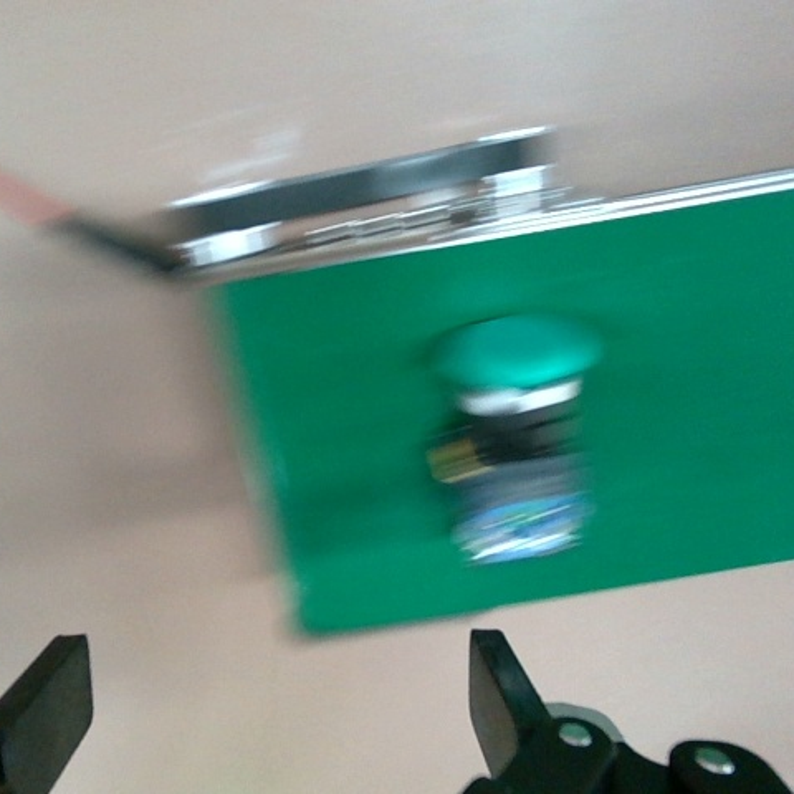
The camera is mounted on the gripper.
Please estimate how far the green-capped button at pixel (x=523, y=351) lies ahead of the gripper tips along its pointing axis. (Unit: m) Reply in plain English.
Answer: The approach depth from the fingertips to the green-capped button at pixel (x=523, y=351) is about 0.052 m.
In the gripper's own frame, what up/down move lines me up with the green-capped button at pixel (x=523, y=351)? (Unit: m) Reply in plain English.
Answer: In the gripper frame, the vertical correction needed to align with the green-capped button at pixel (x=523, y=351) is 0.075 m up.
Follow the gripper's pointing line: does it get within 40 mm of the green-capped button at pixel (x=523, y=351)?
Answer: No
